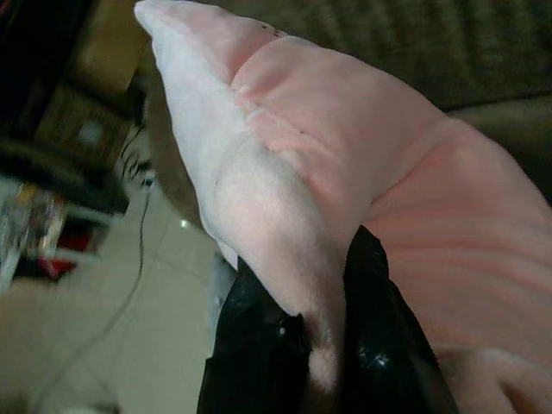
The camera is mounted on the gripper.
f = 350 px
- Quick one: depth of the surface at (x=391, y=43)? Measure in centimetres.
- That's 41.5 cm.
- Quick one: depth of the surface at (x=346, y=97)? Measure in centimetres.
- That's 10.1 cm.
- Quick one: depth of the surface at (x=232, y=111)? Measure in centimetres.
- That's 10.5 cm.
